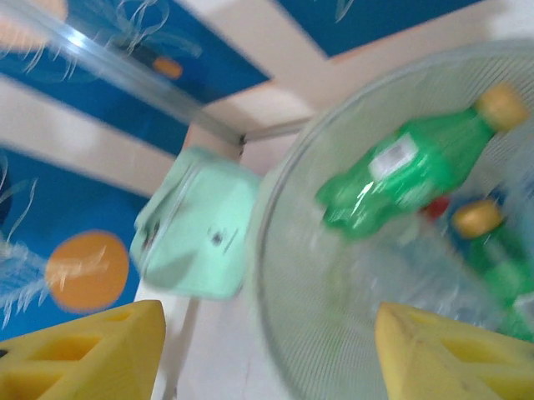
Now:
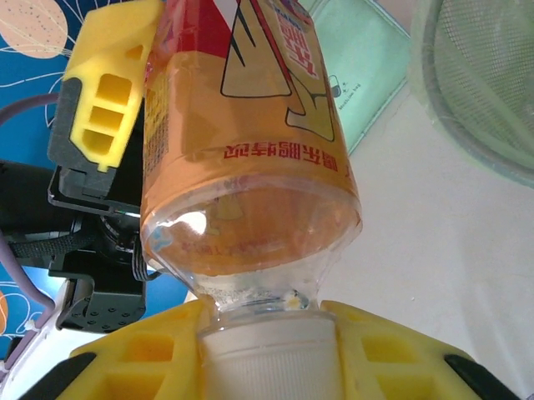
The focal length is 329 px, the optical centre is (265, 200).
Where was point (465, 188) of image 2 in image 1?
hidden
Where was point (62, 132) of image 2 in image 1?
moved
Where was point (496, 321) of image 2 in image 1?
out of view
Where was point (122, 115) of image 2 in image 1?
out of view
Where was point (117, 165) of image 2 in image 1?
out of view
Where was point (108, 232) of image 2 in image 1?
out of view
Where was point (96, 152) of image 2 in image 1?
out of view
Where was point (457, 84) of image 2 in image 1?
[286, 310]
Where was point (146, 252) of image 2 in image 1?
out of view
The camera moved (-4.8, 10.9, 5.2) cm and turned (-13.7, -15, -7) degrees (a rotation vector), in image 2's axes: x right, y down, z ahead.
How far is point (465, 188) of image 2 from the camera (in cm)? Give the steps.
In image 1: hidden, so can't triangulate
Depth by eye ≈ 45.0 cm
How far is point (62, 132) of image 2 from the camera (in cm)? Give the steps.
In image 1: it moved, so can't triangulate
Depth by eye ≈ 11.9 cm
